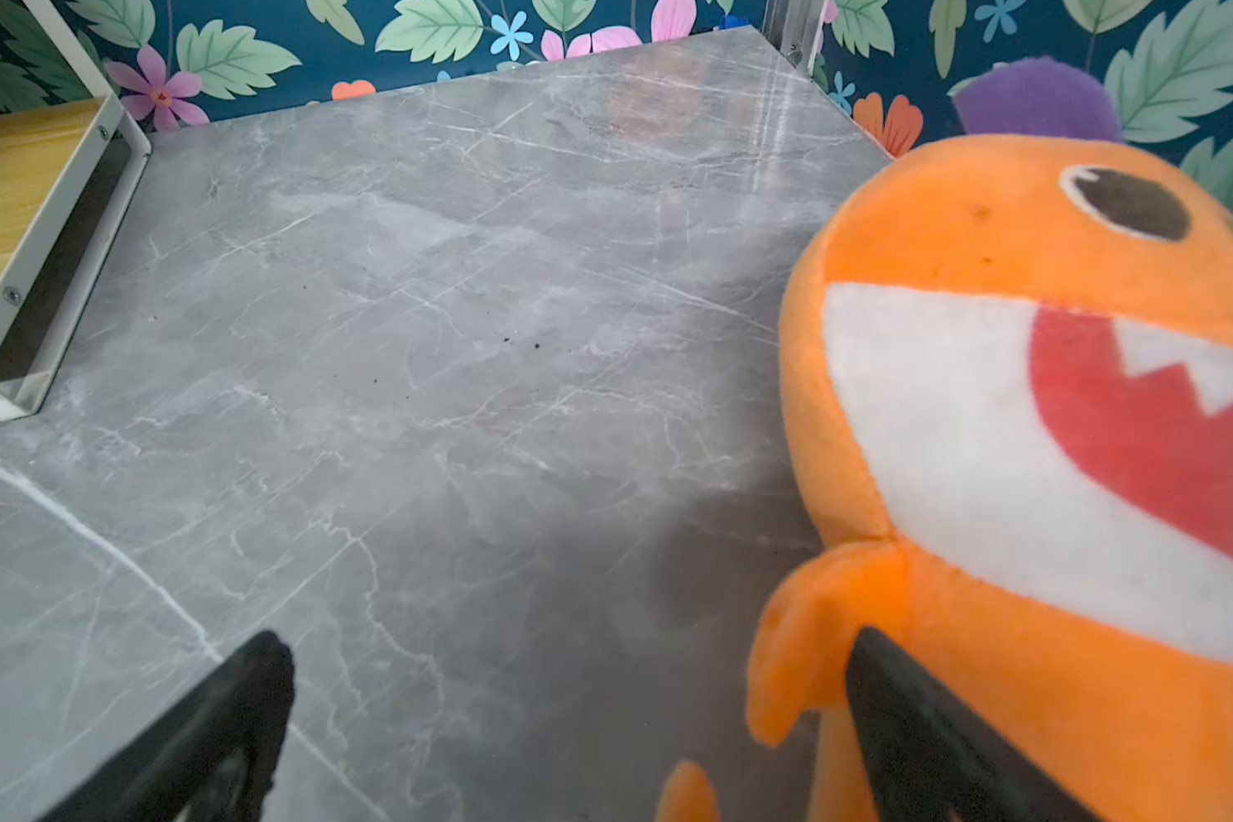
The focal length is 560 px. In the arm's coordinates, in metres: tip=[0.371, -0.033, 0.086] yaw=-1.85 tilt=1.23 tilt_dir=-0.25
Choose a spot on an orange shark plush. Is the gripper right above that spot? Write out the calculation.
Orange shark plush: at (1052, 343)
Going straight down, the gripper lands at: (581, 747)
Error right in the image ~ 0.096 m
Error up in the image ~ 0.043 m
Image right, in the arm's axes = (cos(yaw), sin(yaw)) = (cos(-1.85), sin(-1.85)) = (-0.276, -0.961)
Image up, in the arm's axes = (-sin(yaw), cos(yaw)) = (0.961, -0.276)
Move = error right * image right + error up * image up = 0.096 * (-0.276, -0.961) + 0.043 * (0.961, -0.276) = (0.015, -0.104) m
Goal = tip + move = (0.371, -0.033) + (0.015, -0.104) = (0.386, -0.137) m
Length of the move = sqrt(0.015**2 + (-0.104)**2) = 0.105 m
Lined up (within 0.02 m)? 0.105 >= 0.02, so no
